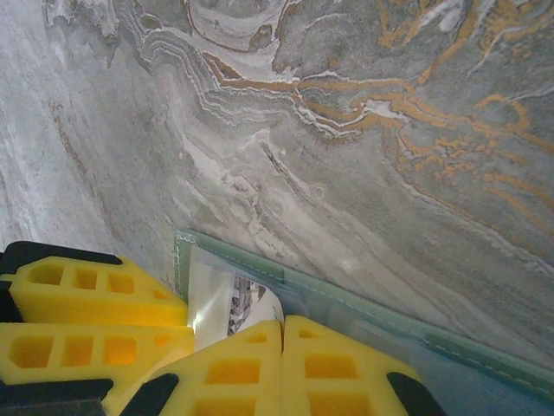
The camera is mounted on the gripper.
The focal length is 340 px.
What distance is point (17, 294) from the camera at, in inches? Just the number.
4.3
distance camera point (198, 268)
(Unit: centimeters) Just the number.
13.3
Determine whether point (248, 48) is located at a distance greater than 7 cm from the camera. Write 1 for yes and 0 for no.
1
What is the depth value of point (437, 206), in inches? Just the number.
3.0
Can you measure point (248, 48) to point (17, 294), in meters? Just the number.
0.110
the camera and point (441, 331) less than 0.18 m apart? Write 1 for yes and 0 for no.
1
